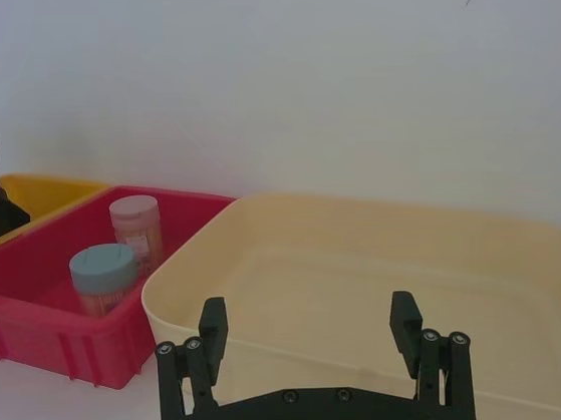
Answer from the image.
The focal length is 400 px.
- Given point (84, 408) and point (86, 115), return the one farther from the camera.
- point (86, 115)
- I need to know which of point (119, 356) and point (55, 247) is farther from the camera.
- point (55, 247)
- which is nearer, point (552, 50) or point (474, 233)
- point (552, 50)
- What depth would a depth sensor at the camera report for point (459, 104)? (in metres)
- 0.37 metres
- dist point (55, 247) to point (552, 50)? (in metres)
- 0.51 metres
